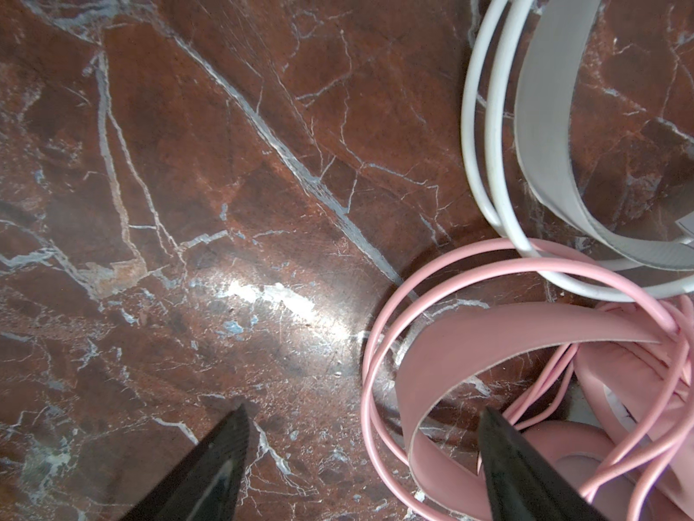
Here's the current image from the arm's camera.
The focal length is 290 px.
estimated 3D distance, the spot at (158, 225) to the spot at (47, 117): 5.9 cm
estimated 3D distance, the spot at (420, 56) to the spot at (392, 154): 4.3 cm
estimated 3D distance, the spot at (353, 38) to the spot at (103, 180): 13.4 cm
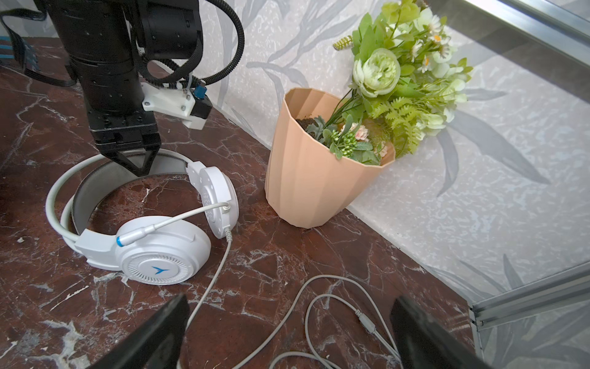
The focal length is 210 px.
estimated 3D distance, the spot at (103, 81) to the spot at (375, 330): 45.8 cm
estimated 3D distance, the spot at (307, 349) to the spot at (99, 307): 25.3 cm
estimated 3D distance, the spot at (400, 202) to the spot at (257, 301): 36.7 cm
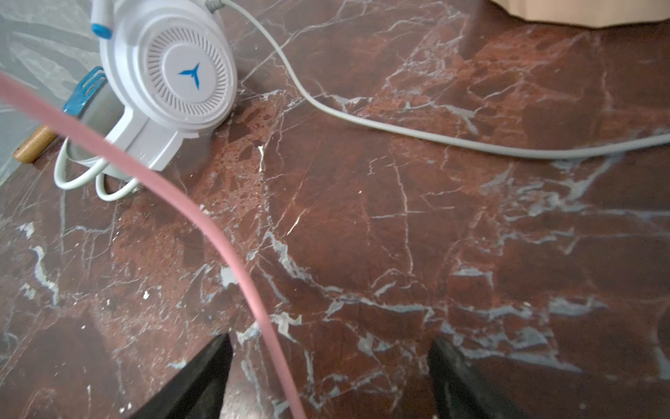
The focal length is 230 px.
estimated 3D distance, the spot at (46, 71) to the spot at (418, 154): 69.9 cm
estimated 3D distance, the spot at (370, 344) to the spot at (117, 63): 23.3 cm
estimated 3D distance, the spot at (459, 26) to the spot at (82, 204): 41.7 cm
